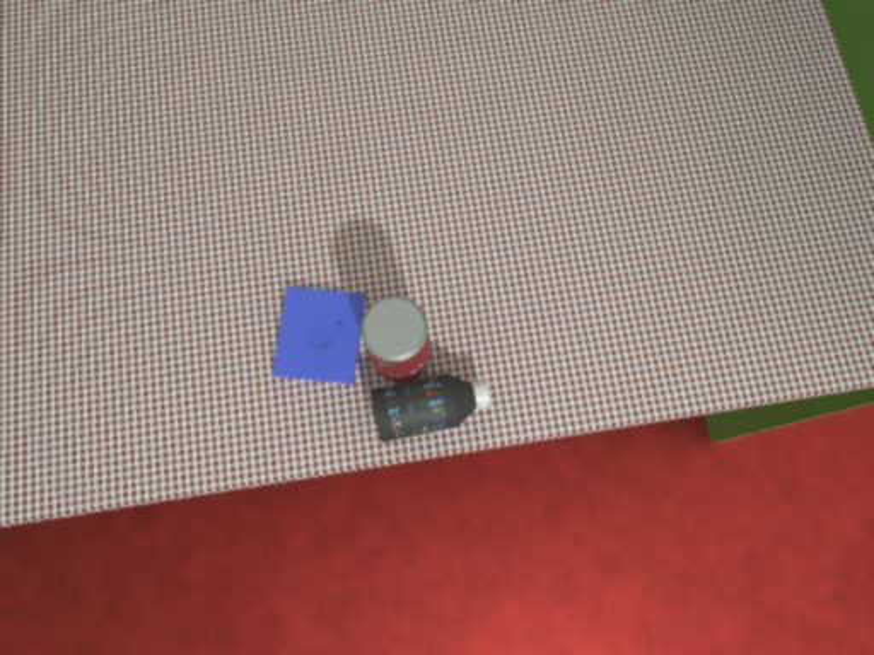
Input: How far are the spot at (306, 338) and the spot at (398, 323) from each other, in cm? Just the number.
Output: 15.7
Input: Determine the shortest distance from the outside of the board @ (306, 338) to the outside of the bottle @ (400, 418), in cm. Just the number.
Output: 2.7
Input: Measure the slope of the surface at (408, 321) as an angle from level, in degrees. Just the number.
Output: 0
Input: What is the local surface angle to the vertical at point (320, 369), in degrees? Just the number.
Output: 89
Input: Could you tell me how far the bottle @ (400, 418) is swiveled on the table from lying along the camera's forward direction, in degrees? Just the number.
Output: 78
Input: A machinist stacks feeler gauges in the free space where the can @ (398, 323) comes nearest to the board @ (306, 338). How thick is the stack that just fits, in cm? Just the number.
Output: 1.5
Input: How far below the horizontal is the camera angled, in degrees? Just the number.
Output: 75
